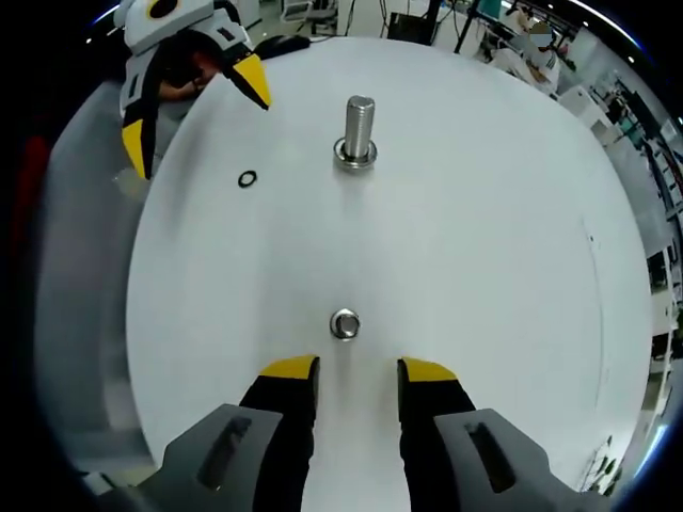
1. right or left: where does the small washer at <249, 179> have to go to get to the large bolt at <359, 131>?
right
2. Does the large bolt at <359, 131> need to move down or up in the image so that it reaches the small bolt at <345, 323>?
down
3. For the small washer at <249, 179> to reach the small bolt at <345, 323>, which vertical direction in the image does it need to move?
down
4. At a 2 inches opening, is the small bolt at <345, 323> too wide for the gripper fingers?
no
